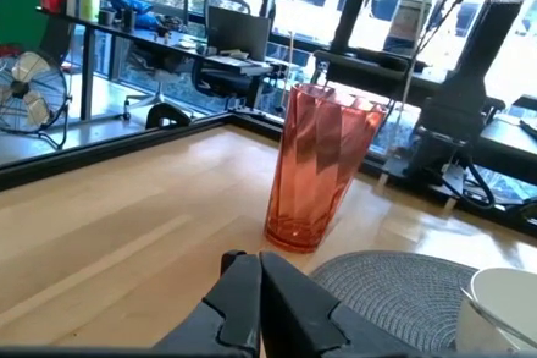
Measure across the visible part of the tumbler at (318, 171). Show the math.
Physical size ≈ 7.6 cm
Edge pixels: (277, 159), (351, 181)
Apparent size = √((351 - 277)² + (181 - 159)²) = 77 px
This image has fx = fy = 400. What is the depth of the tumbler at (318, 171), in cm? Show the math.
Depth = focal length · physical size / apparent size = 400 · 7.6 / 77 = 39.5 cm
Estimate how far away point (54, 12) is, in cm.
255.8
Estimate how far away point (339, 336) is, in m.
0.062
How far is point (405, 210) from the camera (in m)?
0.597
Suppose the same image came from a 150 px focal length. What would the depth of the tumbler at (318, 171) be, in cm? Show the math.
Depth = focal length · physical size / apparent size = 150 · 7.6 / 77 = 14.8 cm
